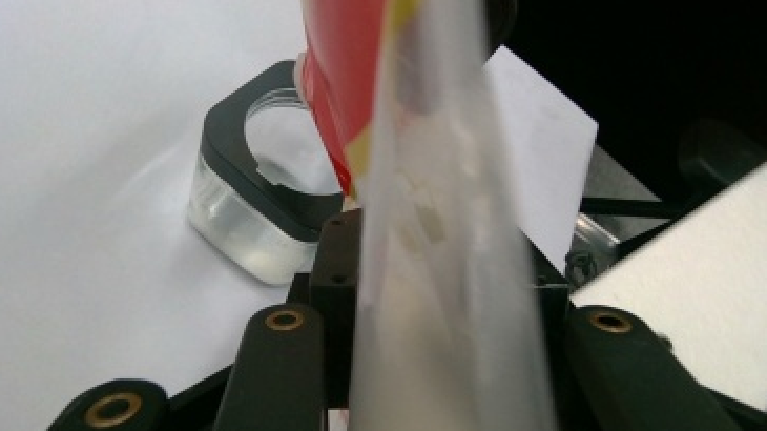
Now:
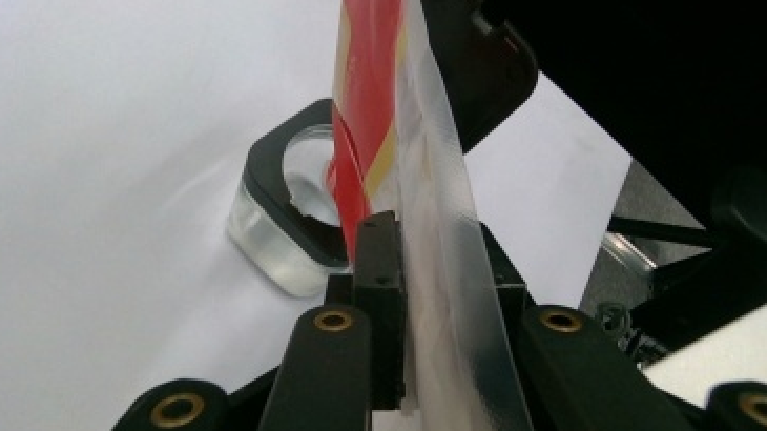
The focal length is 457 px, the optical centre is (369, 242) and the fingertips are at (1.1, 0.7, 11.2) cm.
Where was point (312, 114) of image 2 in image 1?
[272, 78]
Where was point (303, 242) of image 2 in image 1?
[275, 215]
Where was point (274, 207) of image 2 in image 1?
[239, 177]
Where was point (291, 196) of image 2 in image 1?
[257, 164]
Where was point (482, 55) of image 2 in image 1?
out of view
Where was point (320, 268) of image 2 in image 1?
[298, 244]
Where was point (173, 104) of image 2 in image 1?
[114, 87]
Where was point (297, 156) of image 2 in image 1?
[260, 124]
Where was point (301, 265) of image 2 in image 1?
[275, 246]
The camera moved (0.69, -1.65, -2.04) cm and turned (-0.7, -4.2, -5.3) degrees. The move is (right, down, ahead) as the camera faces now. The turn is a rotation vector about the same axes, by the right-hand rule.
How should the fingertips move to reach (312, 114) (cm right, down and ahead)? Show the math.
In image 1: (272, 78)
Lens distortion: small
Without the rotation = (272, 78) rotated by (0.7, 4.2, 5.3) degrees = (322, 67)
Parallax in y = 67 − 114 = -47 px
Pixels from centre = 67 − 242 = -175 px
Depth = (focal length × move down − pixels from centre × move ahead) / parallax = (457 × (-1.65) − (-175) × (-2.04)) / (-47) = (-754.05 − 357) / (-47) = -1111.05 / (-47) = 23.6 cm
Right of the camera = (x − centre x) × depth / focal length = (312 − 369) × 23.6 / 457 = -2.9 cm
Down from the camera = (y − centre y) × depth / focal length = (114 − 242) × 23.6 / 457 = -6.6 cm
From the fingertips = (right, down, depth) − fingertips = (-2.9, -6.6, 23.6) − (1.1, 0.7, 11.2) = (-4.0, -7.3, 12.4) cm
Between the fingers? no
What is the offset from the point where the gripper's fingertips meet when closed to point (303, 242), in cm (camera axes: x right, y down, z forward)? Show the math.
In image 1: (275, 215)
Lens distortion: small
Without the rotation = (275, 215) rotated by (0.7, 4.2, 5.3) degrees = (312, 203)
Parallax in y = 203 − 242 = -39 px
Pixels from centre = 203 − 242 = -39 px
Depth = (focal length × move down − pixels from centre × move ahead) / parallax = (457 × (-1.65) − (-39) × (-2.04)) / (-39) = (-754.05 − 79.56) / (-39) = -833.61 / (-39) = 21.4 cm
Right of the camera = (x − centre x) × depth / focal length = (303 − 369) × 21.4 / 457 = -3.1 cm
Down from the camera = (y − centre y) × depth / focal length = (242 − 242) × 21.4 / 457 = 0.0 cm
From the fingertips = (right, down, depth) − fingertips = (-3.1, 0.0, 21.4) − (1.1, 0.7, 11.2) = (-4.2, -0.7, 10.2) cm
Between the fingers? no
